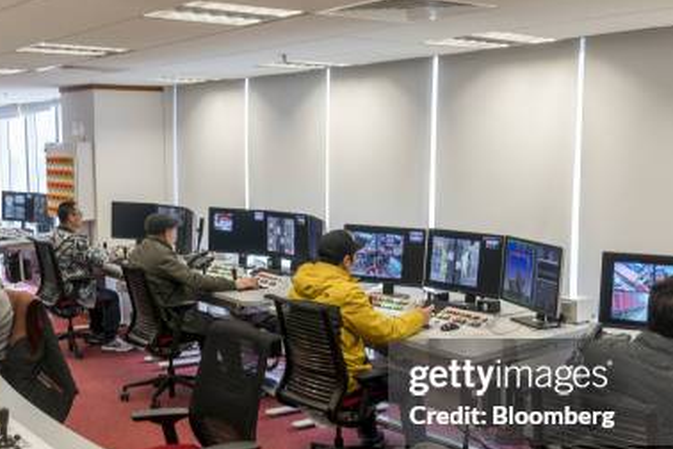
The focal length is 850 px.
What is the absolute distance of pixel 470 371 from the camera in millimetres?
4216

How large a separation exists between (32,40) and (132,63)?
1.65 m

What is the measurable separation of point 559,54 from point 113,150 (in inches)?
211

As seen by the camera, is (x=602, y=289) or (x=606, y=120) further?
(x=606, y=120)

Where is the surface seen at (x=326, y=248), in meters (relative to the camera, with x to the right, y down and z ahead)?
(-0.05, 0.12, 4.35)

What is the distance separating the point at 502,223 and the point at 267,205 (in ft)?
9.72

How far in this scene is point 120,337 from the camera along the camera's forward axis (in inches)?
285

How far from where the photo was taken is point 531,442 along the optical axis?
319cm

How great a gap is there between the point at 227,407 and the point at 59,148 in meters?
7.21

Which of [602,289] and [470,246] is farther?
[470,246]

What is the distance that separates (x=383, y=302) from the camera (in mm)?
5279

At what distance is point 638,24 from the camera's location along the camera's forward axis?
5215mm

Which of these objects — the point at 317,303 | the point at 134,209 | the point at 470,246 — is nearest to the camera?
the point at 317,303

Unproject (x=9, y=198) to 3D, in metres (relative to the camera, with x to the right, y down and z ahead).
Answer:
(-4.10, -0.33, 10.44)

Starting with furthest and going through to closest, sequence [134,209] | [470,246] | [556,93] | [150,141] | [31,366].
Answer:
[150,141] > [134,209] > [556,93] > [470,246] > [31,366]

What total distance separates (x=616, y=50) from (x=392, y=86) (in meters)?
2.11

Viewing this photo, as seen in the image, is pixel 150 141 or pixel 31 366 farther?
pixel 150 141

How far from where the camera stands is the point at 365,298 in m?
4.26

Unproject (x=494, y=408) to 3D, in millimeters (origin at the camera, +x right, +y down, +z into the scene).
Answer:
(818, 960, 4404)

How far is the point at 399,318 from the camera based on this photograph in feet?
14.3

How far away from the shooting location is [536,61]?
628 cm

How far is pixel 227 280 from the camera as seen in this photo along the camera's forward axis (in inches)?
230

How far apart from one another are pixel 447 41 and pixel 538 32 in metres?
0.65
